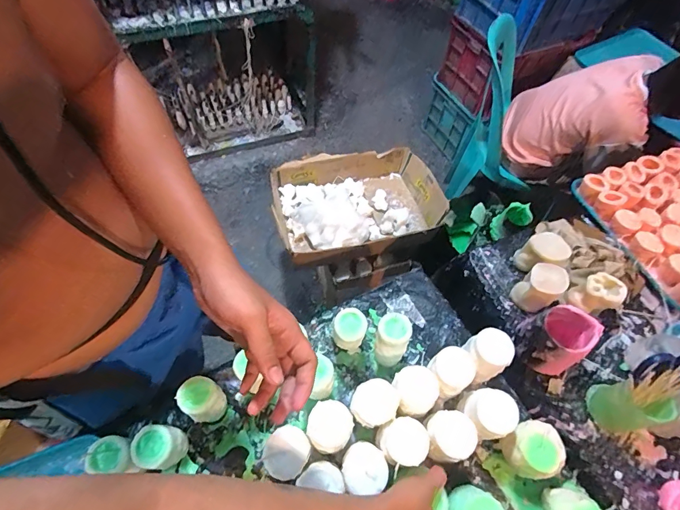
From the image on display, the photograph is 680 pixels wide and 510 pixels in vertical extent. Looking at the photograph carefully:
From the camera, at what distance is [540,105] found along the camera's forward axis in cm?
114.4

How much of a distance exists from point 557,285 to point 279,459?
0.536m

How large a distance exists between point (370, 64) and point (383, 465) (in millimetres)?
1928

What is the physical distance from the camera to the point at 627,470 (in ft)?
1.962

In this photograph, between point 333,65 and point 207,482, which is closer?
point 207,482

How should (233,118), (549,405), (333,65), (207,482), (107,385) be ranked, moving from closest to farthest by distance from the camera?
(207,482) → (107,385) → (549,405) → (233,118) → (333,65)

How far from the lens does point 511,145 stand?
122.6 centimetres

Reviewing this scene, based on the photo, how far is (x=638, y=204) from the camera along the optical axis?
2.669 feet

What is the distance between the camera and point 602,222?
0.818 m

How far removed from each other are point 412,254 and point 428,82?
3.282 feet

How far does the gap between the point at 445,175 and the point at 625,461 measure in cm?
133.6

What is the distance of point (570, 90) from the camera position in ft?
3.546

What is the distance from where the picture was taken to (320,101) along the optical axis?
180.3 centimetres

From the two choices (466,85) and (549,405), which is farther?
(466,85)

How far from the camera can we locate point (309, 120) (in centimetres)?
180.1

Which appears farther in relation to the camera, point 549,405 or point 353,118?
point 353,118

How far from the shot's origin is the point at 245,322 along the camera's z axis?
1.079 ft

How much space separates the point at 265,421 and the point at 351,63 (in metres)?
1.849

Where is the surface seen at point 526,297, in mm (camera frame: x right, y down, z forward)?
(335, 75, 693)

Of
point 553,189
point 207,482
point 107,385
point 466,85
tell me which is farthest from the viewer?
point 466,85

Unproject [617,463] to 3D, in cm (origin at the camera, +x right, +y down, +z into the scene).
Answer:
(43.0, 32.2, 60.2)

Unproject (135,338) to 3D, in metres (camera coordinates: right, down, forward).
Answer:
(-0.259, 0.106, 0.486)

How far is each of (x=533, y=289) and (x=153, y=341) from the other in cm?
61.4
